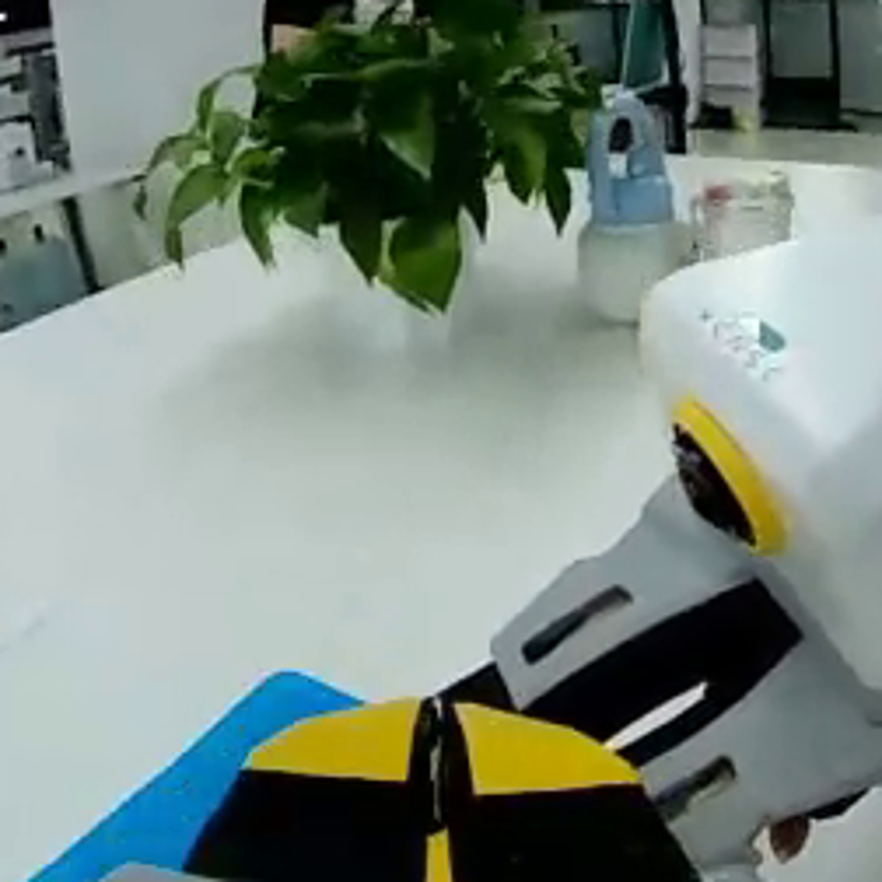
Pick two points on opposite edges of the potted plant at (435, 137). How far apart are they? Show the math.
True size ≈ 32.8 cm
Edge pixels: (247, 239), (574, 63)
Apparent size = √((574 − 247)² + (239 − 63)²) = 371 px
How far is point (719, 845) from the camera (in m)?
0.10
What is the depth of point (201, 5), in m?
2.76
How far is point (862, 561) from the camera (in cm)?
8.3
